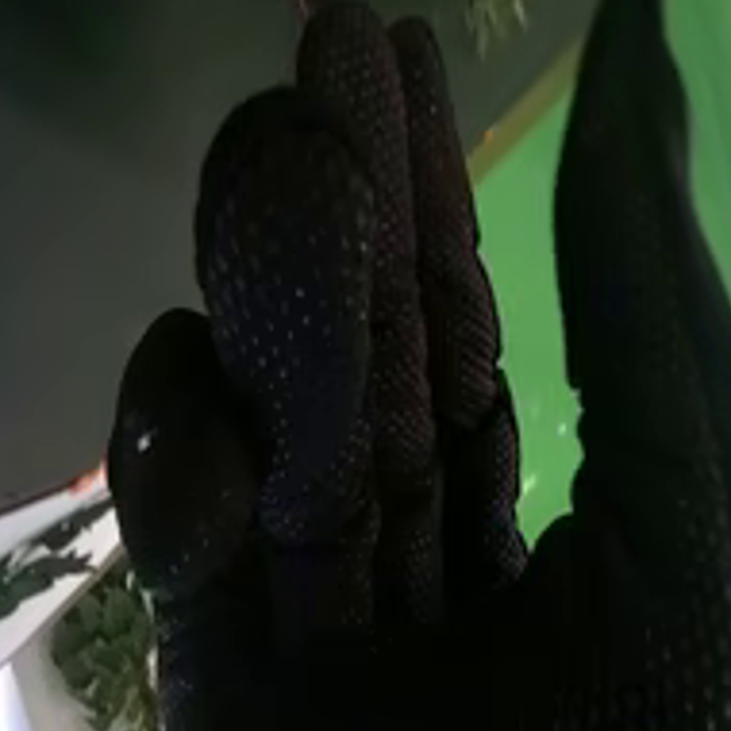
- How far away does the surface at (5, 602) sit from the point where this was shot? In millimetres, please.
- approximately 266 mm
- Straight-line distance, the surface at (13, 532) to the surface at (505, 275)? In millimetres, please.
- approximately 440 mm
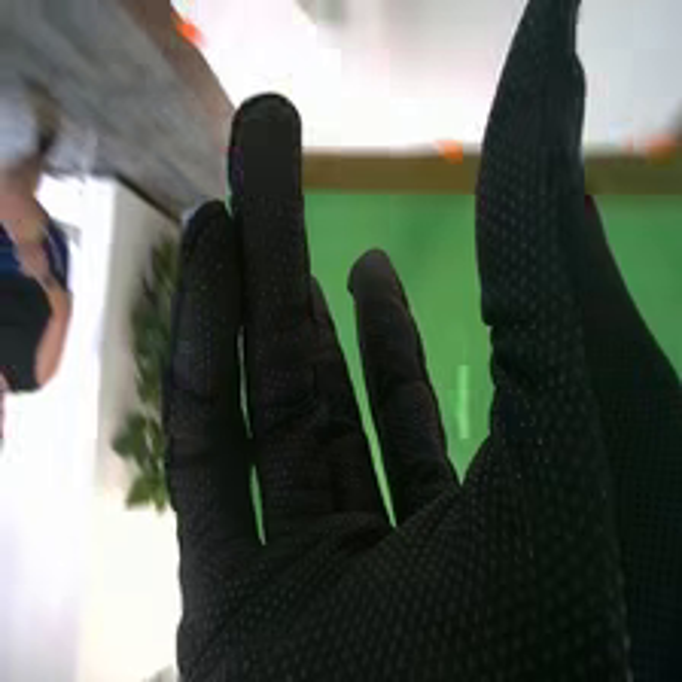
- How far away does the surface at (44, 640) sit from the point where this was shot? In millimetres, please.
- approximately 2311 mm
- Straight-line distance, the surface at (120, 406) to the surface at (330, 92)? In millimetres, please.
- approximately 2859 mm
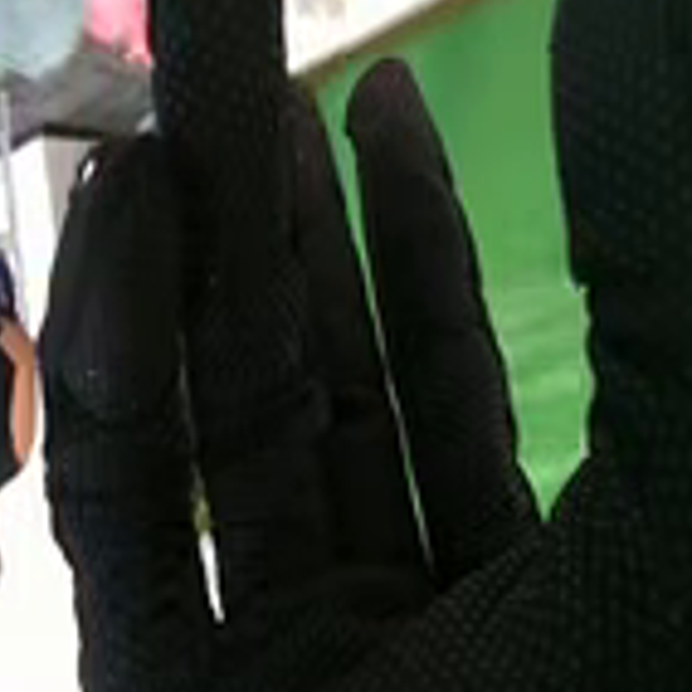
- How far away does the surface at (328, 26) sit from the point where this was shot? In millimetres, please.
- approximately 376 mm
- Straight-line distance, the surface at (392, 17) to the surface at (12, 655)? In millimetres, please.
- approximately 3304 mm
